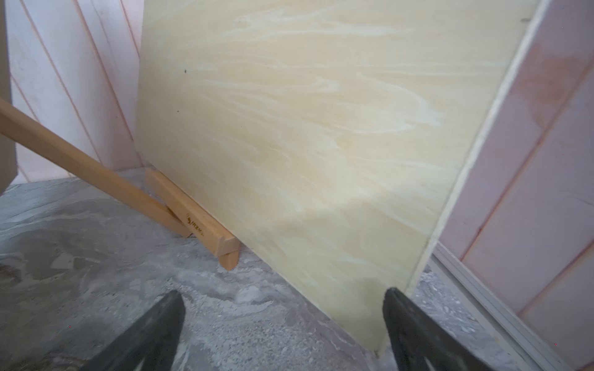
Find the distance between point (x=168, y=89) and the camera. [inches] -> Around 11.2 in.
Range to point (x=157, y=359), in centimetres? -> I'd say 7.9 cm.
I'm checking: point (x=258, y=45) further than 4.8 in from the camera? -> Yes
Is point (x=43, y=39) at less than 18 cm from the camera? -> No
